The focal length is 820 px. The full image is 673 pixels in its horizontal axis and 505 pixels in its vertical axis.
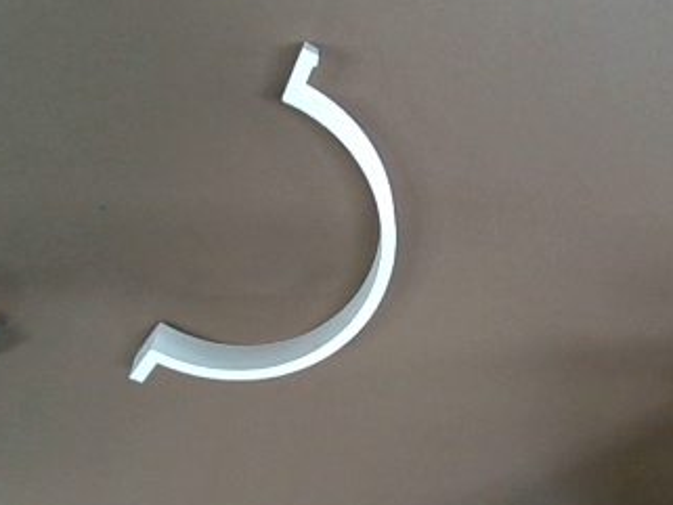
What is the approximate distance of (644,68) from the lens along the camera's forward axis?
39.1 cm

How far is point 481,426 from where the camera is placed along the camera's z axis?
46.9 cm

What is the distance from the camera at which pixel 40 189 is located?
16.50 inches

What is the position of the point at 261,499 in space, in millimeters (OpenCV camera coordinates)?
(-45, 150, 490)

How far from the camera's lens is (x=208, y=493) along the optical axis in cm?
48.9

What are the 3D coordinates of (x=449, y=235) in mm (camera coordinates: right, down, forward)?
(60, -8, 425)

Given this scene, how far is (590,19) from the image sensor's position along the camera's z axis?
38.4 centimetres

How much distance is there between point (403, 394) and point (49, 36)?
25.6 cm

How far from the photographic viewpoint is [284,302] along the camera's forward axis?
0.440 meters

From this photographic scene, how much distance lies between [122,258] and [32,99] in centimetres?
8.7

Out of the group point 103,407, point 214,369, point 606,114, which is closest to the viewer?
point 606,114

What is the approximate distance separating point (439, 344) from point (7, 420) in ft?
0.809

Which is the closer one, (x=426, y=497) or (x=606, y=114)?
(x=606, y=114)

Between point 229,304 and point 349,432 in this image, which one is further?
point 349,432

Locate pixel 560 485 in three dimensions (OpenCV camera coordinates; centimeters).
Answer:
(13.9, 14.4, 48.5)

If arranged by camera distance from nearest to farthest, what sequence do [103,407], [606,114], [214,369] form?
[606,114]
[214,369]
[103,407]

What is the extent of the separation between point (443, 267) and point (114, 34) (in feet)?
0.641

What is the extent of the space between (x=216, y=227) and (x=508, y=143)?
0.505ft

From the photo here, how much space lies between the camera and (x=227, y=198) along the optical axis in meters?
0.419

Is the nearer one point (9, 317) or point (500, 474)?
point (9, 317)

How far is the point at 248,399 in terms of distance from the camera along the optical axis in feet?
1.521

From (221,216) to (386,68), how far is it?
11.2 centimetres

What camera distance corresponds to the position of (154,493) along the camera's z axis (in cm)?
48.9
